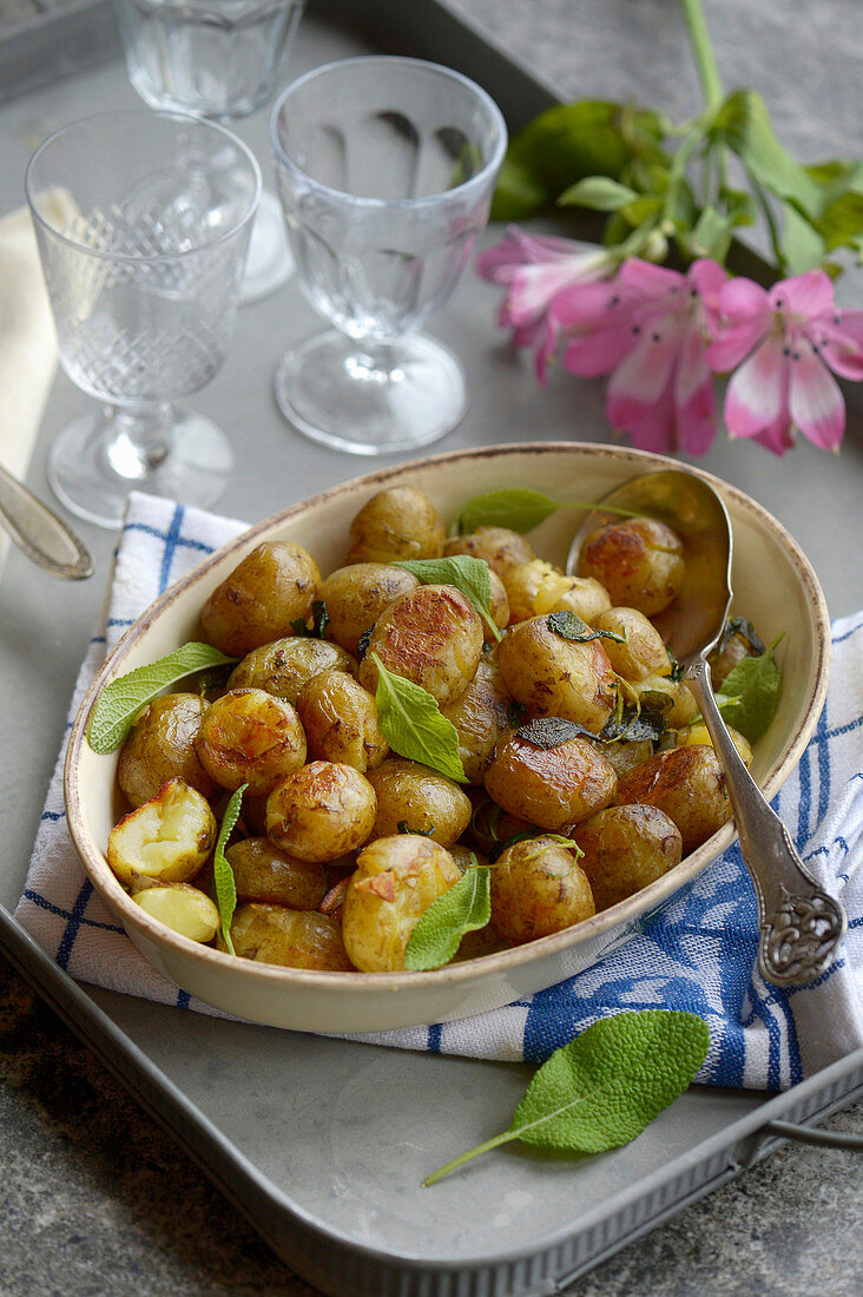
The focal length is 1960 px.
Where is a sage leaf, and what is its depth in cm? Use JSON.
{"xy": [605, 1085], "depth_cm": 55.4}
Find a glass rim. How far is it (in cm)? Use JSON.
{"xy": [392, 203], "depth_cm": 71.8}
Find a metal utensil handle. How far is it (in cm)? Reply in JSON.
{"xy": [773, 867], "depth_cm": 55.6}
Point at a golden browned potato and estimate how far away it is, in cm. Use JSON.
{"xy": [392, 897], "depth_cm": 53.2}
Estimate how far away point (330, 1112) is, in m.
0.557
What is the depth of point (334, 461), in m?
0.787
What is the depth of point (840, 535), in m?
0.771
